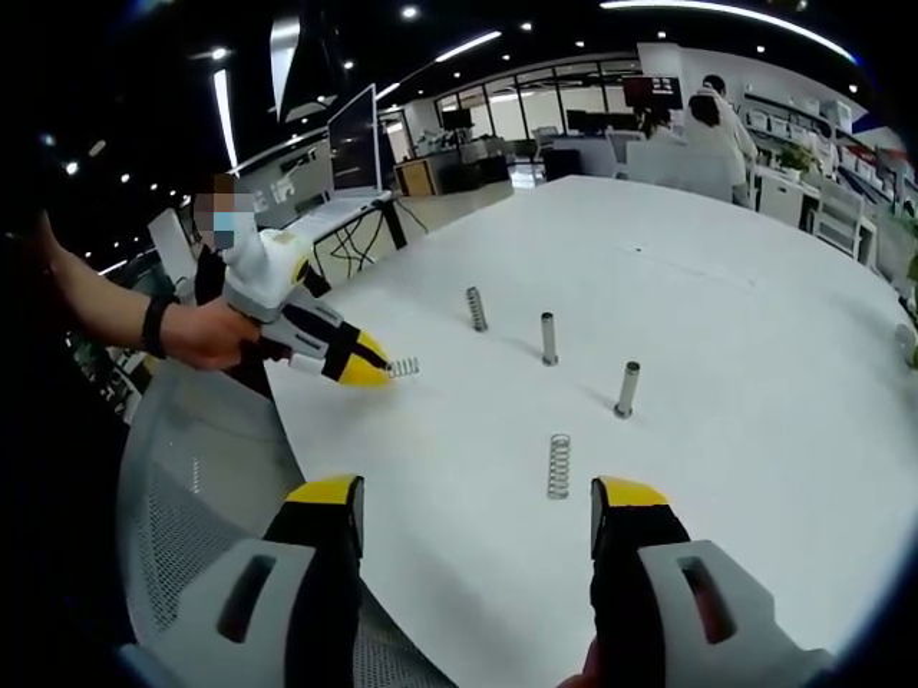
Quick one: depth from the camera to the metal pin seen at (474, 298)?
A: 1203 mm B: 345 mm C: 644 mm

B

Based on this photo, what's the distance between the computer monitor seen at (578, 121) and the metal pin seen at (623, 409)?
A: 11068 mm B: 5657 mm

B

